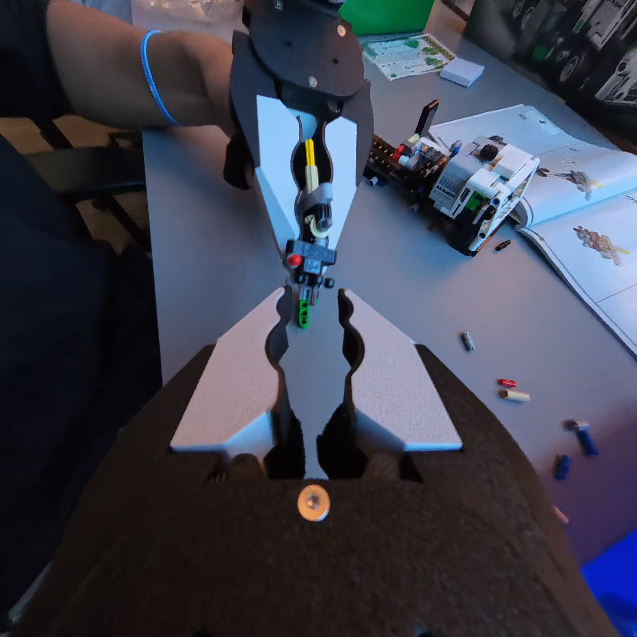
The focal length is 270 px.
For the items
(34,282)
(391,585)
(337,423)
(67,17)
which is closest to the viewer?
(391,585)

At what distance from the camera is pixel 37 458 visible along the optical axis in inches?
8.26

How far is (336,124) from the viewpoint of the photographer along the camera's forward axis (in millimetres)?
170

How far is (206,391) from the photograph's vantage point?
77mm

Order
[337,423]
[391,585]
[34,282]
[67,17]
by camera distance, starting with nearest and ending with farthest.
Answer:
[391,585] → [337,423] → [34,282] → [67,17]

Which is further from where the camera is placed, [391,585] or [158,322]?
[158,322]

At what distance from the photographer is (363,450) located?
0.075 meters

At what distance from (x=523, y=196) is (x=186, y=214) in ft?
1.120

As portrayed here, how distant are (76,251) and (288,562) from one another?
1.116ft

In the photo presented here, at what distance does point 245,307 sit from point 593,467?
0.284m

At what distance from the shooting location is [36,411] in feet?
0.678

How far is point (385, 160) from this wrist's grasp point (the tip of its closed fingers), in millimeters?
217

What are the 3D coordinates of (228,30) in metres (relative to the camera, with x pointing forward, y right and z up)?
(0.445, -0.151, 0.480)

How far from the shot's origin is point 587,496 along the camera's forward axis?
0.179 m

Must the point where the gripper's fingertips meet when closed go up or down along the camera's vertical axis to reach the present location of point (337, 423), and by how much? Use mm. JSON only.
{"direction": "down", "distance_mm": 91}

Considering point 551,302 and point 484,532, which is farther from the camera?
point 551,302

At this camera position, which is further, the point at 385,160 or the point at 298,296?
the point at 385,160

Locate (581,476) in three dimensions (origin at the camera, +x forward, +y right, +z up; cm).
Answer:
(18.5, 18.1, -10.9)

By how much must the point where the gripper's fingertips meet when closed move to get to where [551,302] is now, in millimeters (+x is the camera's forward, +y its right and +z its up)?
(92, 214, -1)

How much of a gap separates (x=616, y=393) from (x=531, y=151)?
293 millimetres

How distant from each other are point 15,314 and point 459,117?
1.725ft

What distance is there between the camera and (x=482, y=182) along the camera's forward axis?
215 millimetres

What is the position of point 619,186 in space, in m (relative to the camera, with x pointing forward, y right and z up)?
(0.290, 0.327, 0.144)

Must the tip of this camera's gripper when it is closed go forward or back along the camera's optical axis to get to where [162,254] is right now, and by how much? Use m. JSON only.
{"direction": "forward", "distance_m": 0.099}

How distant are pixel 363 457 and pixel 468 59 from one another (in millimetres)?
614

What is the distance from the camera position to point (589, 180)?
0.928 ft

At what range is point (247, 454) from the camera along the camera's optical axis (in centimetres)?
6.0
